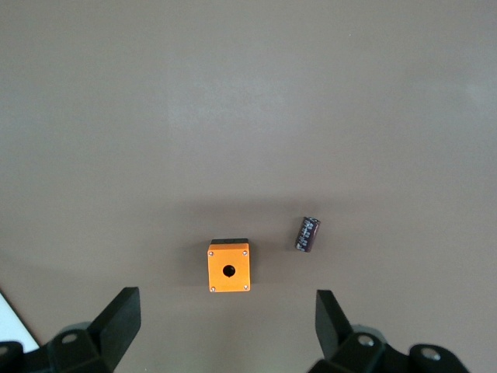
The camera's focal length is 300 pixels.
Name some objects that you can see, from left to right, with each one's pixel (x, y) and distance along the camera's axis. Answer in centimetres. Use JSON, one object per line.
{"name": "orange box", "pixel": [227, 259], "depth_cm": 51.9}
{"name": "black cylindrical capacitor", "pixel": [305, 238], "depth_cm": 55.2}

